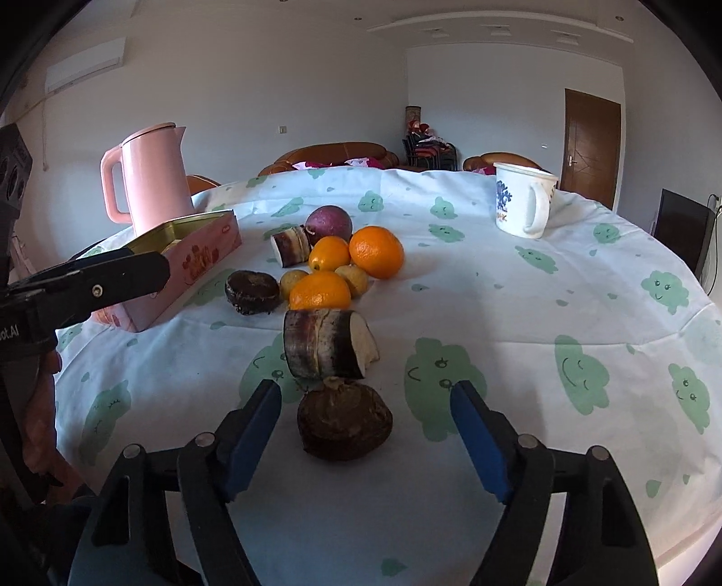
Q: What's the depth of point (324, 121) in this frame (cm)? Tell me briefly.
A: The depth is 280.2cm.
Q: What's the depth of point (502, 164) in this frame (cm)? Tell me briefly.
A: The depth is 32.6cm.
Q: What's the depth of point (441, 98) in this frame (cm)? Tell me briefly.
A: The depth is 332.5cm.
